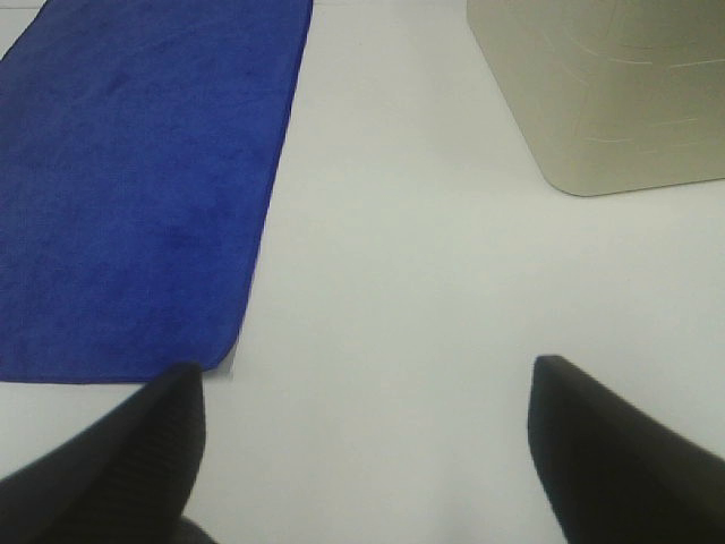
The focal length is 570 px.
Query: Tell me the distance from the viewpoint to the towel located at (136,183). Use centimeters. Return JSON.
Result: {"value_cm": 35.1}
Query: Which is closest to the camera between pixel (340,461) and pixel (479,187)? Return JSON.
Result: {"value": "pixel (340,461)"}
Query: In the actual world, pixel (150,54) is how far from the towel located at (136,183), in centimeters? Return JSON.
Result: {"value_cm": 12.4}
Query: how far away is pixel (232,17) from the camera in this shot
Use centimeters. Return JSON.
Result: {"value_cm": 44.8}
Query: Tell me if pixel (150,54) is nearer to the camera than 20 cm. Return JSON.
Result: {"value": false}
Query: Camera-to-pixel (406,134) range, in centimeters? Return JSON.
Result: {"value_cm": 38.0}
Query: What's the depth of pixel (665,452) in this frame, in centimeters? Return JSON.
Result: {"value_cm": 8.0}
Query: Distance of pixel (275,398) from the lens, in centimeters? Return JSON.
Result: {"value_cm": 27.6}
